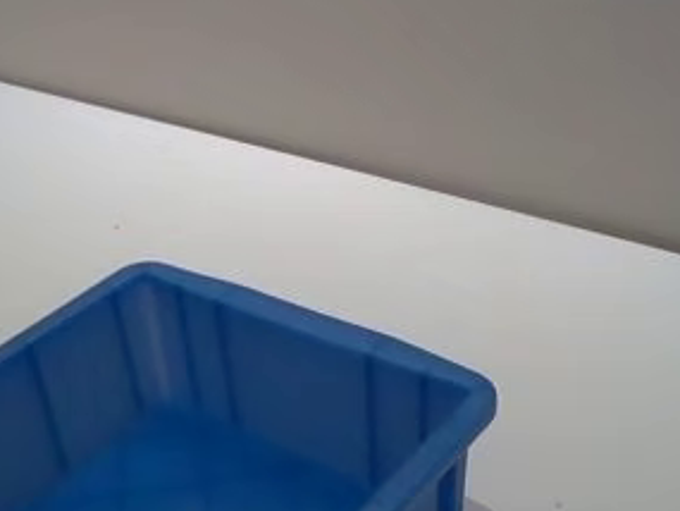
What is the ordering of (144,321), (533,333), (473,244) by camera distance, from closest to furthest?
(144,321)
(533,333)
(473,244)

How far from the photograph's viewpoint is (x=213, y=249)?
0.563 m

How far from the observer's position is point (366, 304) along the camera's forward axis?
1.657 feet

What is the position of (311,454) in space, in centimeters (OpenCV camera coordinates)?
(-1.2, 8.5, 39.4)

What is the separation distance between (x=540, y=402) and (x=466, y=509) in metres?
0.078

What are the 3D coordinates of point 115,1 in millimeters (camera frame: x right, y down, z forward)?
(-163, -182, 710)

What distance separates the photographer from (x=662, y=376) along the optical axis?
0.440 m

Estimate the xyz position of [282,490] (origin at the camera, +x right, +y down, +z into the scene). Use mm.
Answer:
(-24, 98, 383)

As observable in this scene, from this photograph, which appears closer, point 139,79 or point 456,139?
point 456,139

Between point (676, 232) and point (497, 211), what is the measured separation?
106 millimetres

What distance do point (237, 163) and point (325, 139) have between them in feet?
0.205

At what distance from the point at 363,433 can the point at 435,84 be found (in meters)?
0.281

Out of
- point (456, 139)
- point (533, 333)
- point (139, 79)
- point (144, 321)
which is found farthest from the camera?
point (139, 79)

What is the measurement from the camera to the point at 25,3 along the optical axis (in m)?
0.768

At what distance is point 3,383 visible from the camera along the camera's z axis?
0.355 metres

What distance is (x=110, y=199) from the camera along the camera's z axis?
622 millimetres

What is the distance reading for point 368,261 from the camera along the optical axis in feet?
1.775

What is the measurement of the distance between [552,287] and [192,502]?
235 mm

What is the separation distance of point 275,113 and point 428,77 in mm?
128

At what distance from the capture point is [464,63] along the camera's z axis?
1.872 feet

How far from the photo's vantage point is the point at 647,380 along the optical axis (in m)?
0.437

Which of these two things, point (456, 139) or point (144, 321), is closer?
point (144, 321)
